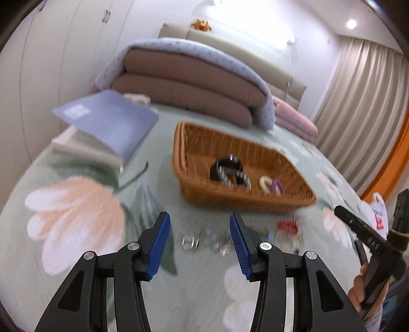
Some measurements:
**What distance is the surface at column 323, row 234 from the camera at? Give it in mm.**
Roughly 282 millimeters.

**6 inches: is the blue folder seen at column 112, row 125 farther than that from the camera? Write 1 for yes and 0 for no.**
1

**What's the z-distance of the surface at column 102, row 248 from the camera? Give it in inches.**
Roughly 5 inches.

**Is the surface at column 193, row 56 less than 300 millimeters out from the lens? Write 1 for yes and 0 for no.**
0

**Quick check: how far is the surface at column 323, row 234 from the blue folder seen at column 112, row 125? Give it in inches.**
Roughly 21 inches.

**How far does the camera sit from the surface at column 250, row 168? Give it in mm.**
Roughly 364 millimeters.

